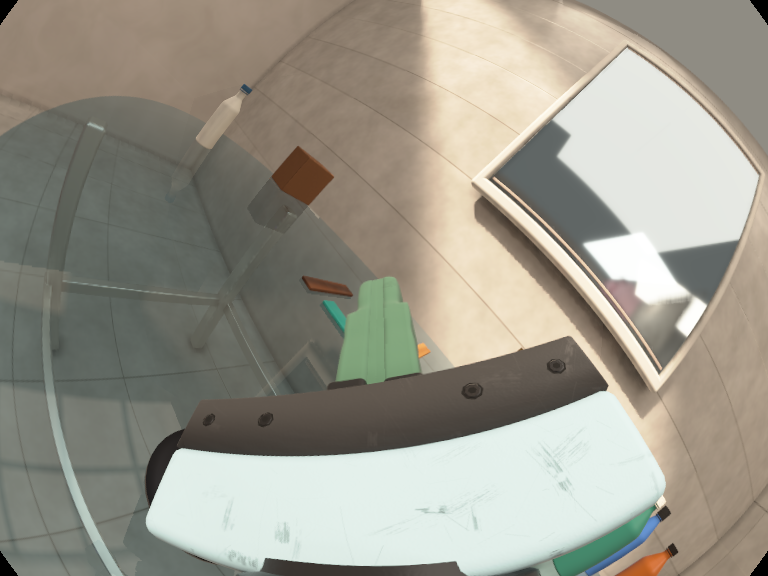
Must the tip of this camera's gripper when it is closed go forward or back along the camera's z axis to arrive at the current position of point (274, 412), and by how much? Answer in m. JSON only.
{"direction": "back", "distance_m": 0.090}

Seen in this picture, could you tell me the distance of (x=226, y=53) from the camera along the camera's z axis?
4.302ft

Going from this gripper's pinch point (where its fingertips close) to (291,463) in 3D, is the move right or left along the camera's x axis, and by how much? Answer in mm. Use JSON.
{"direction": "left", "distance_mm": 18}

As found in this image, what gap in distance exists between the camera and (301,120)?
4.572 ft

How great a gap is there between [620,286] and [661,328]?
23.5 centimetres

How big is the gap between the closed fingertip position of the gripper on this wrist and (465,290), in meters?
0.87

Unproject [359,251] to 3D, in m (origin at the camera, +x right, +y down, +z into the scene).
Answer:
(-0.101, -0.150, 1.147)

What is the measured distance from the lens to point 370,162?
3.857ft

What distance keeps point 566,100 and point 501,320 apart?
94.9 cm

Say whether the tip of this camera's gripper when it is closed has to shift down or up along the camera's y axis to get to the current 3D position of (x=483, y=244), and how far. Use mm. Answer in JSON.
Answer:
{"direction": "up", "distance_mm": 160}

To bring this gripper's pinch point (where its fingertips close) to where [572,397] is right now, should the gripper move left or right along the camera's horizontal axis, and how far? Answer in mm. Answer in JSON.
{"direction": "right", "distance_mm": 40}

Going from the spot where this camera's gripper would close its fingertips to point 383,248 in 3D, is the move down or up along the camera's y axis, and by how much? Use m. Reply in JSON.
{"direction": "up", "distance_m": 0.161}

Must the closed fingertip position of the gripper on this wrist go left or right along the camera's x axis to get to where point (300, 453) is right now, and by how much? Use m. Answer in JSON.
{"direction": "left", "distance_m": 0.017}

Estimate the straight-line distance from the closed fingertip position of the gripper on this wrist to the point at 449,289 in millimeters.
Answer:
873

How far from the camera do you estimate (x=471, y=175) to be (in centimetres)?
99.8

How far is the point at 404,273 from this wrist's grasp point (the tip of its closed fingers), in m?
0.92

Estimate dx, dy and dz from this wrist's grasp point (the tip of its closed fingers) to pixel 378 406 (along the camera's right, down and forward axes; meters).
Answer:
(0.000, 0.023, -0.094)

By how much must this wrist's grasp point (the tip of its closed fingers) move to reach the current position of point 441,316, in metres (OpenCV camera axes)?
(0.208, 0.099, 0.841)

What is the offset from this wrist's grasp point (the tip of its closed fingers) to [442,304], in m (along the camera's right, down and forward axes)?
(0.212, 0.056, 0.844)

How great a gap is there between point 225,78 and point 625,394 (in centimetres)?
298.0
